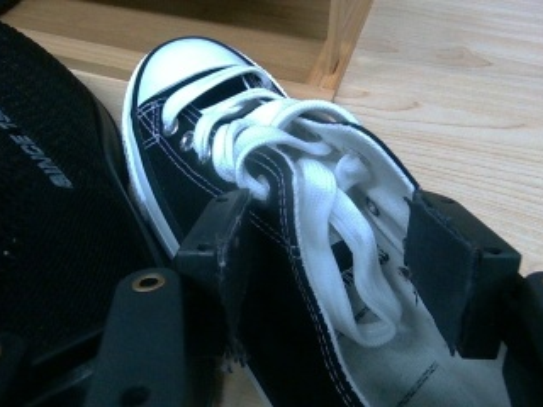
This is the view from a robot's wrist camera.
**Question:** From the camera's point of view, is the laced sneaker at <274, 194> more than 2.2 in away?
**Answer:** Yes

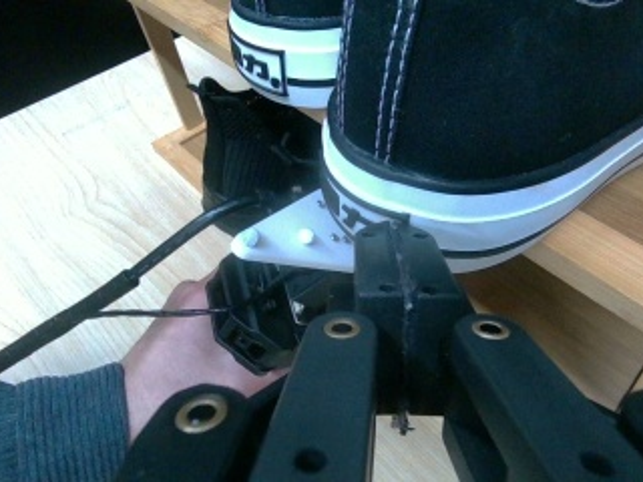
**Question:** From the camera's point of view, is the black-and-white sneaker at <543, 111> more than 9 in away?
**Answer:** No

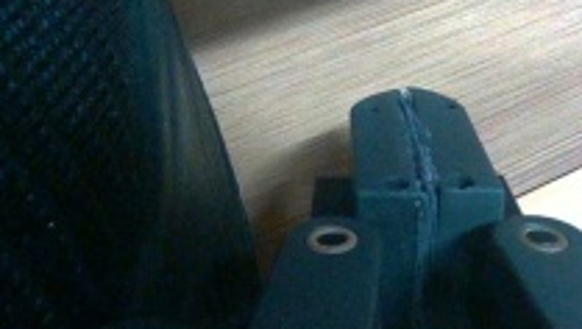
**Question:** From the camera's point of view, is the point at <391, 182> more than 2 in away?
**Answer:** Yes

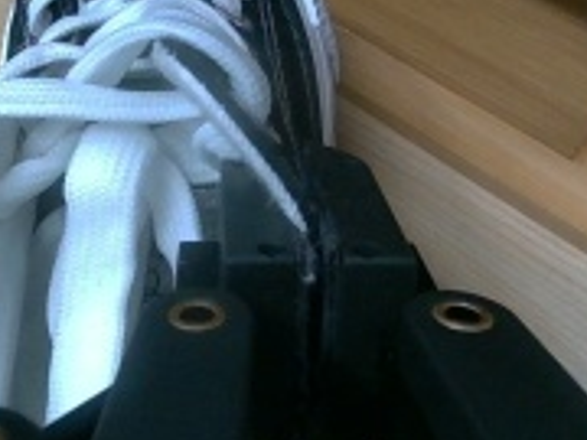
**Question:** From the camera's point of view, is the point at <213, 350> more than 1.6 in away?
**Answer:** Yes

